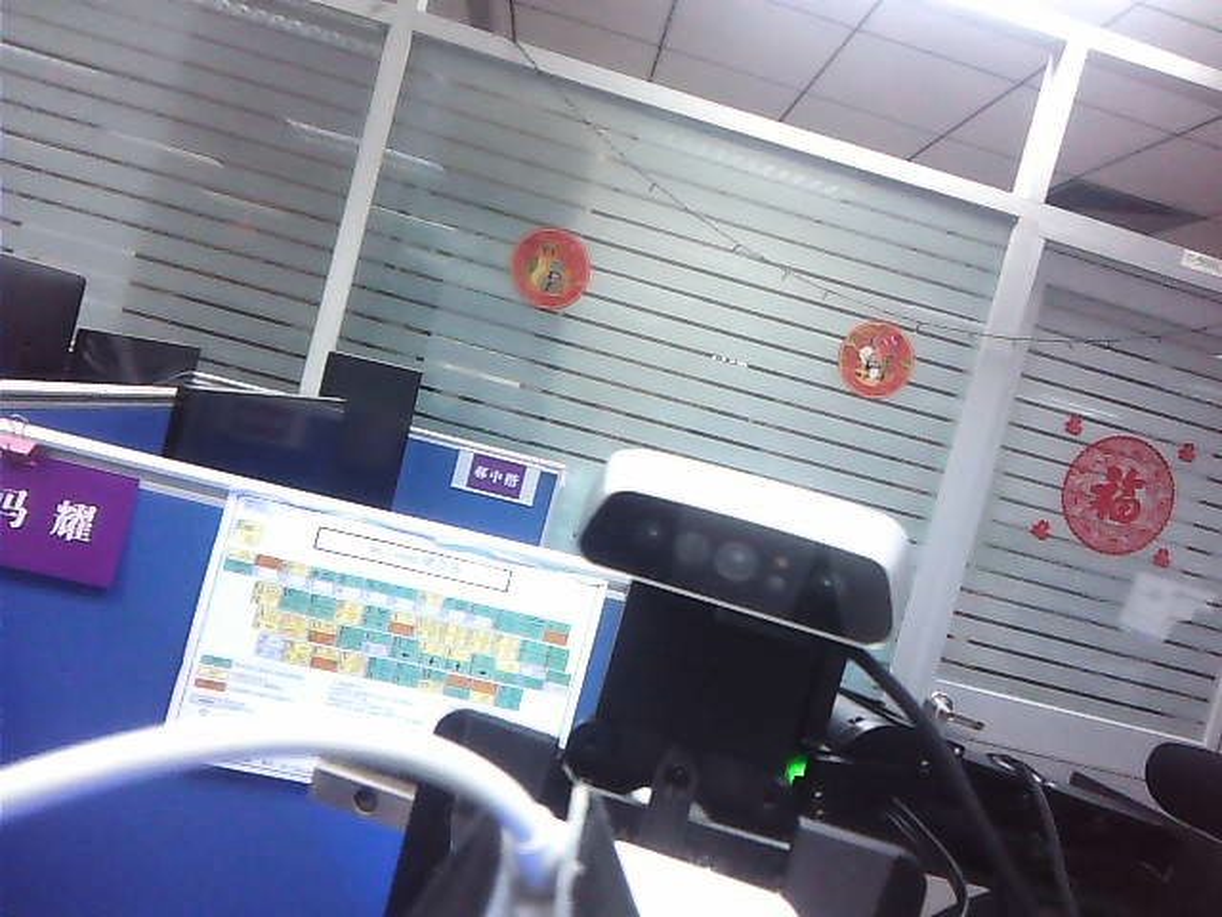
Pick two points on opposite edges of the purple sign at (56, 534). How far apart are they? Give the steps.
Actual size ≈ 7.6 cm
Edges: (48, 574), (71, 463)
Size in pixels = √((71 - 48)² + (574 - 463)²) = 113 px
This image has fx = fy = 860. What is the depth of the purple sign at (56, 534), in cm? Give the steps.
Depth = focal length × actual size / size in pixels = 860 × 7.6 / 113 = 57.8 cm
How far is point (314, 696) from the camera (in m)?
0.62
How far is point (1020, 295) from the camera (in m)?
1.61
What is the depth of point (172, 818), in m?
0.61
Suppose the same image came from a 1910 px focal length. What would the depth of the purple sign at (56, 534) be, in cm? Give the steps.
Depth = focal length × actual size / size in pixels = 1910 × 7.6 / 113 = 128.5 cm
